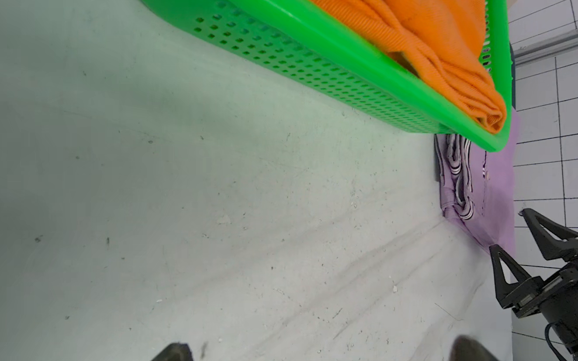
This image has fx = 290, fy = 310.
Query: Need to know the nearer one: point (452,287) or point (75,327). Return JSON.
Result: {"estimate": "point (75,327)"}
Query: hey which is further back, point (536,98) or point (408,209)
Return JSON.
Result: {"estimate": "point (536,98)"}
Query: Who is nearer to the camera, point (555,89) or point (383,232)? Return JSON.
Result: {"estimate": "point (383,232)"}
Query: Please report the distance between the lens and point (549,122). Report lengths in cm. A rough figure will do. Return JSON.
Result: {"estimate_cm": 67}
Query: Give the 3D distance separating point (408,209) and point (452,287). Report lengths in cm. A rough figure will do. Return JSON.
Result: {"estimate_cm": 18}
